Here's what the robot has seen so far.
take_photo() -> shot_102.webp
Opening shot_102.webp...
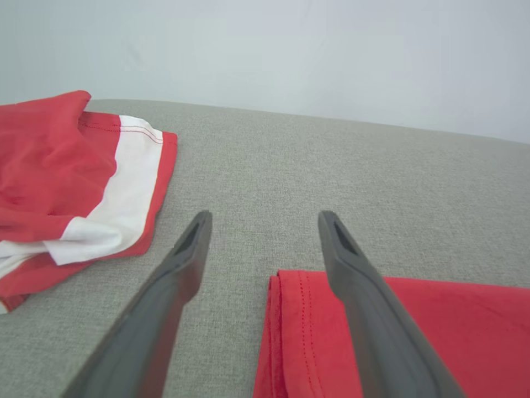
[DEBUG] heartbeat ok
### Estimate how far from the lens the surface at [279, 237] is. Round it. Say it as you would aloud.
Twenty centimetres.

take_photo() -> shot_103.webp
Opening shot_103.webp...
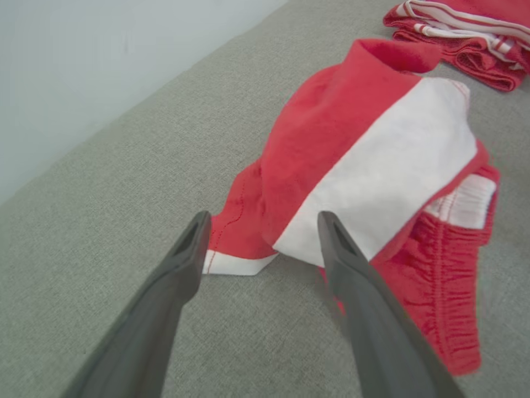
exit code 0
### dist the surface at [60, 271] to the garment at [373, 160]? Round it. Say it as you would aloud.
Twenty-two centimetres.

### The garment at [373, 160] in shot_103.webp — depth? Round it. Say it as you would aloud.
Eleven centimetres.

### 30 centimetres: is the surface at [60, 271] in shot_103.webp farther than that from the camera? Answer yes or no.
No.

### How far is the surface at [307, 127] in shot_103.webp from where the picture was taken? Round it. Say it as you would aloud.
Twelve centimetres.

